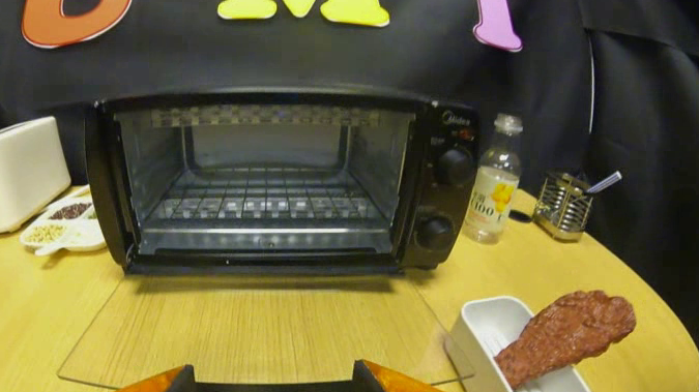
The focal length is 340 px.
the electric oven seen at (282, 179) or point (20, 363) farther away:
the electric oven seen at (282, 179)
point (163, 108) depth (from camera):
0.206 metres
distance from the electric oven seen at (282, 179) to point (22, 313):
0.367 metres
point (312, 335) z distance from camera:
0.237 metres
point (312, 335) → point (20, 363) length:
0.251 metres
